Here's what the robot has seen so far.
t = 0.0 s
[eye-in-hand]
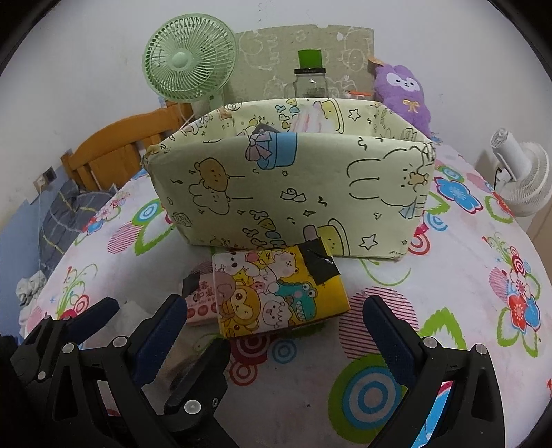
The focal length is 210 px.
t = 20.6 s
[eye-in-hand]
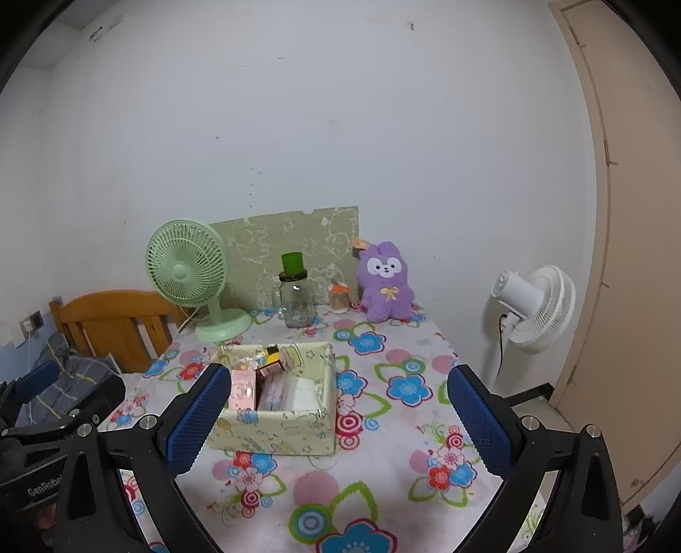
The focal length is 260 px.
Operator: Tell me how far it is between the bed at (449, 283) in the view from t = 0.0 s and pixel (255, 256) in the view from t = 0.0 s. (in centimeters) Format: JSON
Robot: {"answer_cm": 15.6}
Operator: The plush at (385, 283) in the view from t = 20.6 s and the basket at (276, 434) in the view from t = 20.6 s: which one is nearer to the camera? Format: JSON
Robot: {"answer": "basket"}
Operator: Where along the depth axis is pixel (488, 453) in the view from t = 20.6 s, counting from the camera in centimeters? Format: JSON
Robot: {"answer_cm": 6.4}
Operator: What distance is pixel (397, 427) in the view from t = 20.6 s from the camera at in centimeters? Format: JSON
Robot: {"answer_cm": 34.6}
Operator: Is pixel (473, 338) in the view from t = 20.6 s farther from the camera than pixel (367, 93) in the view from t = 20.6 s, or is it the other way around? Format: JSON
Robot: {"answer": "pixel (473, 338) in the view from t = 20.6 s"}
